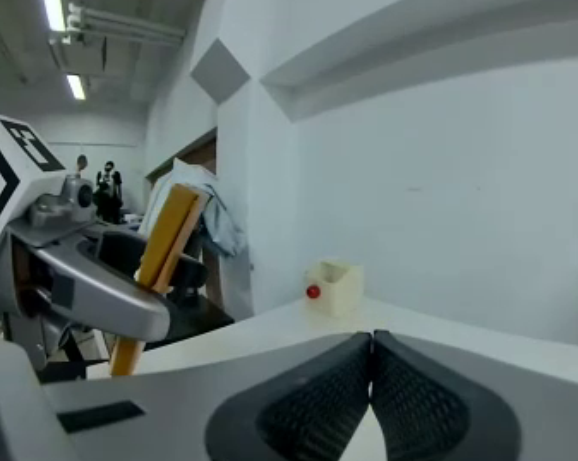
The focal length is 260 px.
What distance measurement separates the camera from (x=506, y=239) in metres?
0.420

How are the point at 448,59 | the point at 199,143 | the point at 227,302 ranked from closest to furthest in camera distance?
the point at 448,59 < the point at 227,302 < the point at 199,143

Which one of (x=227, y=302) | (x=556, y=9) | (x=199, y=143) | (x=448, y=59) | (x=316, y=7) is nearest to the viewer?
(x=556, y=9)

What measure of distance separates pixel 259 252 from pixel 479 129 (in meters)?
0.842

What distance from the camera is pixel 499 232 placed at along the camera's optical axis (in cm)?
43.1

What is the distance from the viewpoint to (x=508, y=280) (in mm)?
424

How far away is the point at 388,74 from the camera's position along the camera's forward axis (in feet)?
2.047

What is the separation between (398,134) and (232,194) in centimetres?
70.6

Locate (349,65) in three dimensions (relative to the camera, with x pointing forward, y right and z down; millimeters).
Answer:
(746, 168, -544)

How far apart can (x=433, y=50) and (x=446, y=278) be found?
1.971 feet

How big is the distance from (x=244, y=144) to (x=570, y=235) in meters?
1.028

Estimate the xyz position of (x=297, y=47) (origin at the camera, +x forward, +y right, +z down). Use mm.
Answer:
(719, -7, -570)

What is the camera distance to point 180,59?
98.36 inches

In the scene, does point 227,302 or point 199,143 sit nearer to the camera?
point 227,302

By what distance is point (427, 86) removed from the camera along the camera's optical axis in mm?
529

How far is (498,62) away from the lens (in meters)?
0.371

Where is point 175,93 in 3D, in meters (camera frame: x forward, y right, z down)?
(2.541, -1.235, -1.349)

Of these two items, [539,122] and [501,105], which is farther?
[501,105]

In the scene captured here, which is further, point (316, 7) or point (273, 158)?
point (273, 158)

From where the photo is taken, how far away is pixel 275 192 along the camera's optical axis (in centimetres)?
102.5

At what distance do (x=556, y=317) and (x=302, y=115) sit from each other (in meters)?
1.031

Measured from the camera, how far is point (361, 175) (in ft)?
2.473

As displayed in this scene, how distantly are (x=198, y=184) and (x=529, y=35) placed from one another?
0.881 m
